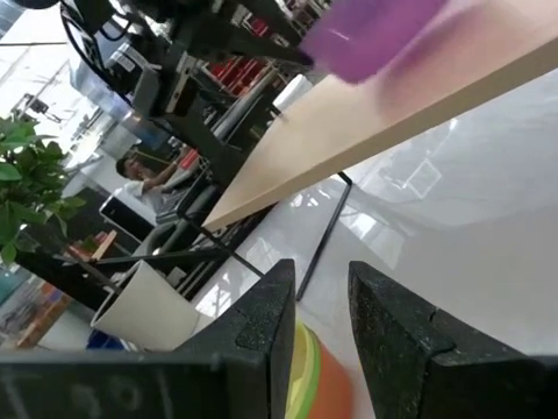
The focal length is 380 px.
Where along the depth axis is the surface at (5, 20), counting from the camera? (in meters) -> about 3.078 meters
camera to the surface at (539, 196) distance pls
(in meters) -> about 0.273 meters
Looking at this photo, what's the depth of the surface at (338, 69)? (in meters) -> about 0.235 meters
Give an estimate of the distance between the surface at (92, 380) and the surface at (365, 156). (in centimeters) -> about 20.4 centimeters
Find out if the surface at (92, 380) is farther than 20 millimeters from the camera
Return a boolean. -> true
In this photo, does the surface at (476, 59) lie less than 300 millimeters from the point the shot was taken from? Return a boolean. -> true
